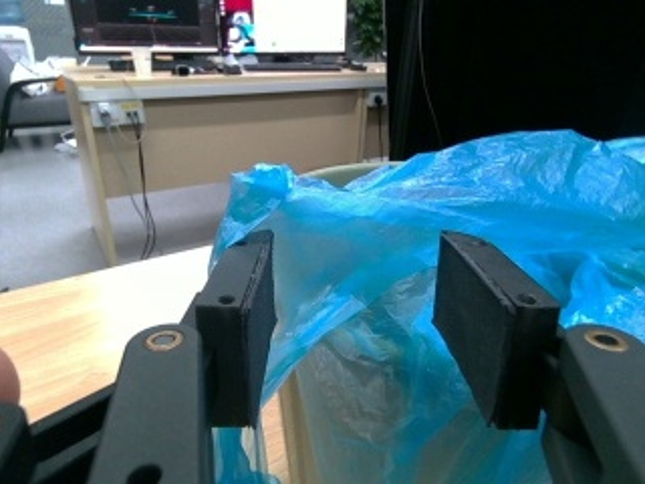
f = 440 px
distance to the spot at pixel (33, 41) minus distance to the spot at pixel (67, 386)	11.0 feet
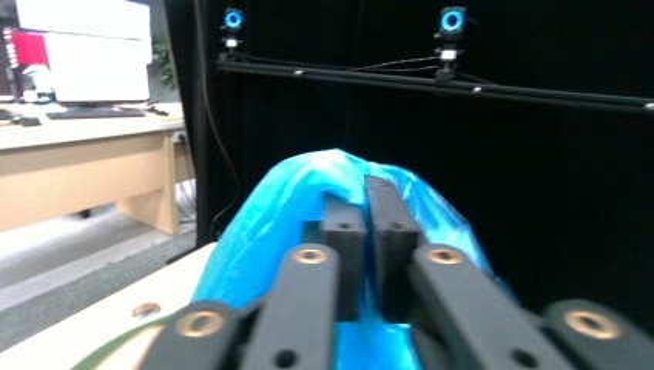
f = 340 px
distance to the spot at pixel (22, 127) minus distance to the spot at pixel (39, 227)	-2.3 feet
